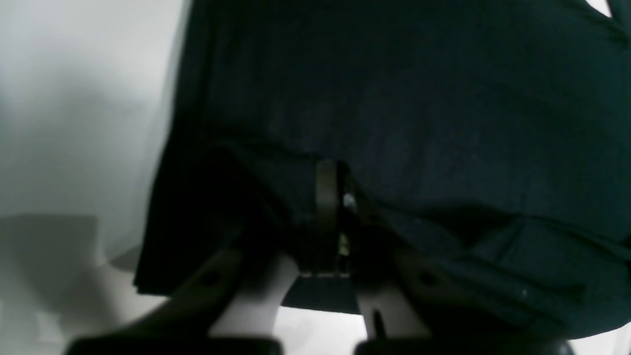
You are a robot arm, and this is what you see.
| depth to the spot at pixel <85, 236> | 12.1 centimeters. |
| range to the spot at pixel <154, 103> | 13.3 centimeters. |
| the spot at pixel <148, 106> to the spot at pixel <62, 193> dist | 5.4 centimeters. |
